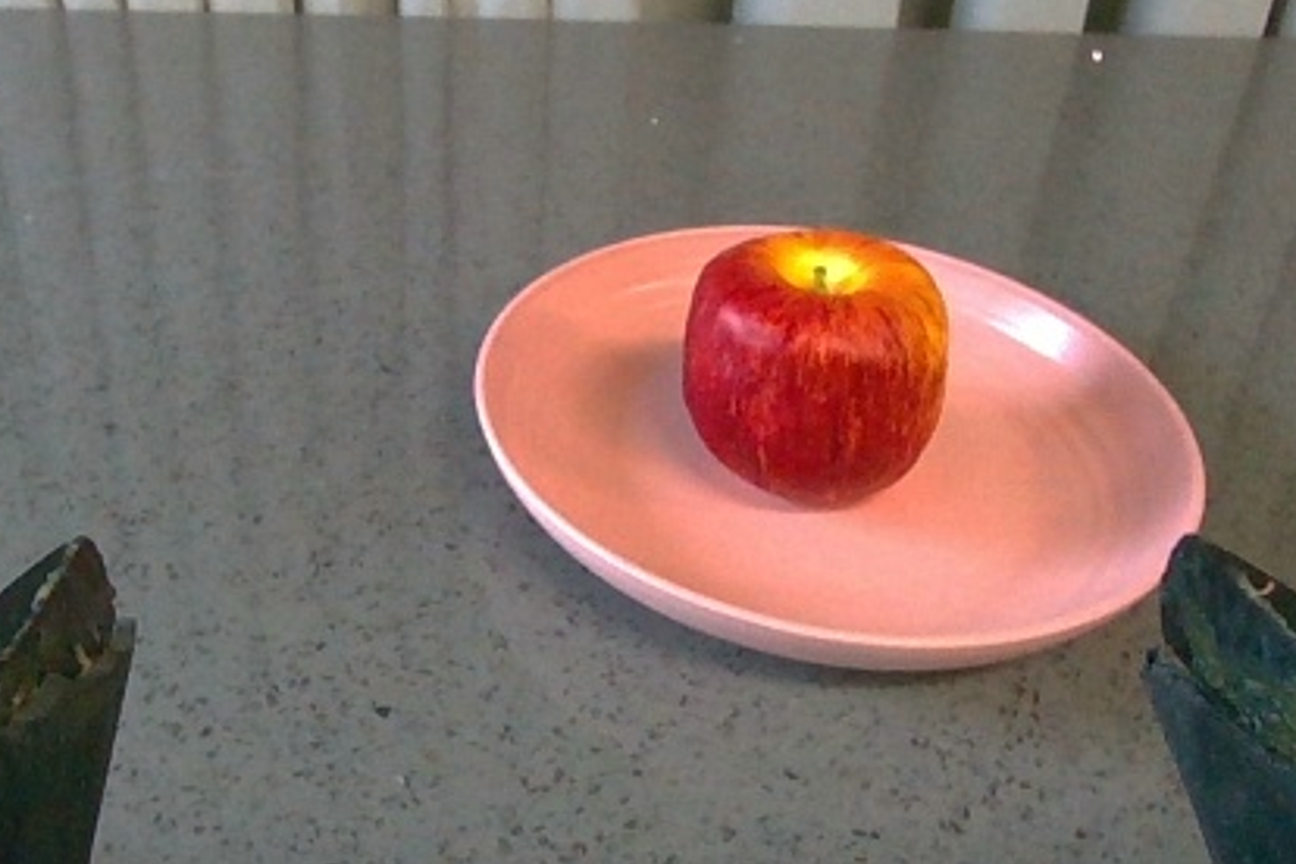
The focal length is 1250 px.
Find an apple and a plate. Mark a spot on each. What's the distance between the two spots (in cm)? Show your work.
Apple: at (815, 361), depth ≈ 30.2 cm
Plate: at (1056, 521), depth ≈ 33.2 cm
Offset across the image ≈ 8.5 cm
Depth offset = 33.2 − 30.2 = 3.0 cm
Straight-line distance = √(offset across the image² + depth offset²) = √(8.5² + 3.0²) = 9.0 cm
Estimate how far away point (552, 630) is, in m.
0.302
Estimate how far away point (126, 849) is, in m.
0.247
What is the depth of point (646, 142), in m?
0.576
